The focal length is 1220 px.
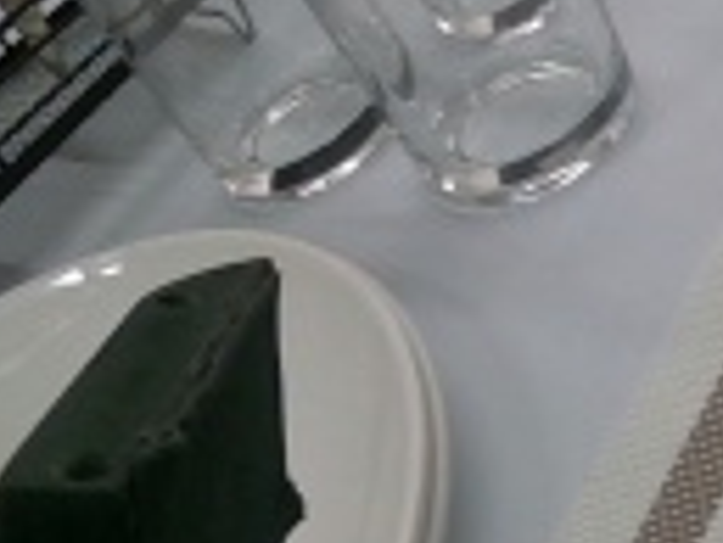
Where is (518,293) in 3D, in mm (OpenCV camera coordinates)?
(34, 5, 256)

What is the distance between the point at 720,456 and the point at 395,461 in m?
0.055

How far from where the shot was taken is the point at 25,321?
1.040ft

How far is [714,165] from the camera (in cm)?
25.4

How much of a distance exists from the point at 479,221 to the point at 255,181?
2.96 inches

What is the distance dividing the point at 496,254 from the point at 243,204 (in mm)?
97

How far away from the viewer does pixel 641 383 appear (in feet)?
0.720

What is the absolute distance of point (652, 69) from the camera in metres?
0.292

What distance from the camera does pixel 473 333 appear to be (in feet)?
0.835

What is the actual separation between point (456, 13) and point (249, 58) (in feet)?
0.227

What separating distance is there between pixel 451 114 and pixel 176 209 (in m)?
0.121

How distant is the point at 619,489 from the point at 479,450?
1.31 inches

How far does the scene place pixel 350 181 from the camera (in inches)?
12.79

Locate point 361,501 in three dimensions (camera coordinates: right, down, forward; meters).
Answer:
(0.001, 0.041, 0.217)

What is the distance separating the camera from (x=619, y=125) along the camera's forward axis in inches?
10.93

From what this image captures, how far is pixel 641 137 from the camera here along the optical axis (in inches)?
10.79

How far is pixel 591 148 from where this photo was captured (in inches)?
10.79

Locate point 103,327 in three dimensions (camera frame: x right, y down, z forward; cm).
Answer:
(-6.2, 1.4, 30.8)
